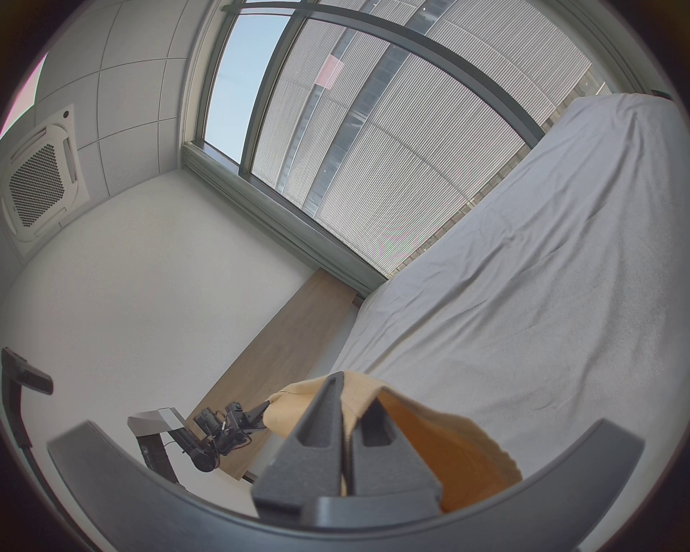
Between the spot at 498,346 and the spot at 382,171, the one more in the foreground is the spot at 498,346.
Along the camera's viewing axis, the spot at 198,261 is 116.9 cm out.
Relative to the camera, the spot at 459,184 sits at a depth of 93.6 cm.
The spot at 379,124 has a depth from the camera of 92.2 cm.
